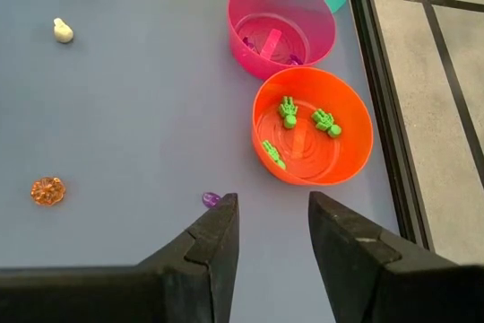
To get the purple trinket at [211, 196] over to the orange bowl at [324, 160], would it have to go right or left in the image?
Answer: Right
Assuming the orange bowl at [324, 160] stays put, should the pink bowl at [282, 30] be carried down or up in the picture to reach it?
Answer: Down
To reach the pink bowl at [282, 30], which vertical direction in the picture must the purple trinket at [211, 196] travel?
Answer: Up
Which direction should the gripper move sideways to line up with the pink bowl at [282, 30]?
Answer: Right
